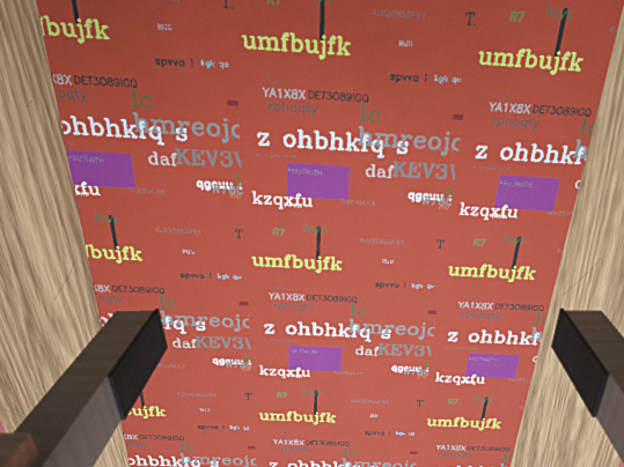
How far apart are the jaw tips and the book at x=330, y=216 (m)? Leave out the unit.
0.067
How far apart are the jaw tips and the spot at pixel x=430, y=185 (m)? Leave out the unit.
0.072
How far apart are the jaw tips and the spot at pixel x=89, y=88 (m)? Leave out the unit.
0.115
